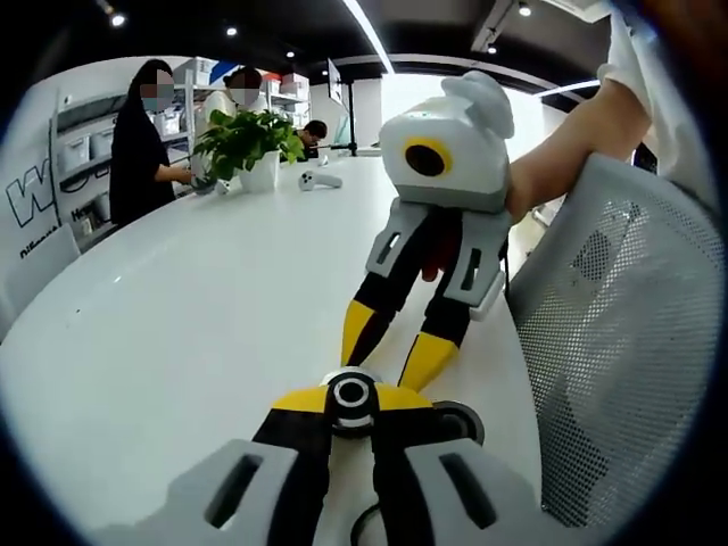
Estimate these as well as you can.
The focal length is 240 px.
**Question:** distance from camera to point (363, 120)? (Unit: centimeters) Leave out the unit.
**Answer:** 456

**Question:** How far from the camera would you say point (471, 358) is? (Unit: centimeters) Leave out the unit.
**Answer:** 16

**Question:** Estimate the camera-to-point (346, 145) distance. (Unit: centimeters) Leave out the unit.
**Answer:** 181

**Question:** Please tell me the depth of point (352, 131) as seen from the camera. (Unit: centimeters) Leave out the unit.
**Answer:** 177

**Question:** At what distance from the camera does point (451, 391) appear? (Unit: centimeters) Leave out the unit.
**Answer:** 14

